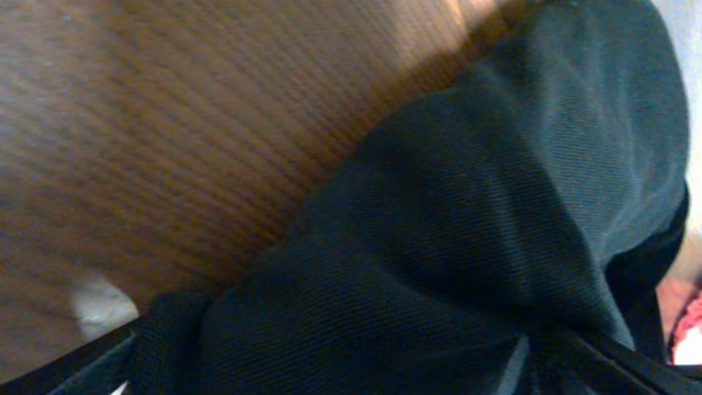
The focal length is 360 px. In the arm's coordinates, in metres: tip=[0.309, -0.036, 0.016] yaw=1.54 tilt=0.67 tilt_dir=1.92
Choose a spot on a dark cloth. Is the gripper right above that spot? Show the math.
Dark cloth: pixel (510, 184)
Going straight down, the gripper lands at: (350, 323)
Offset right in the image ≈ 0.031 m
Offset up in the image ≈ 0.038 m
Image right, in the arm's axes = (cos(yaw), sin(yaw)) = (cos(1.54), sin(1.54)) = (0.031, 1.000)
Image up, in the arm's axes = (-sin(yaw), cos(yaw)) = (-1.000, 0.031)
Move = offset right × image right + offset up × image up = 0.031 × (0.031, 1.000) + 0.038 × (-1.000, 0.031) = (-0.037, 0.032) m
New position = tip + move = (0.309, -0.036) + (-0.037, 0.032) = (0.272, -0.004) m
Length of the move = √((-0.037)² + 0.032²) = 0.049 m
Lined up (within 0.02 m)? 0.049 ≥ 0.02, so no
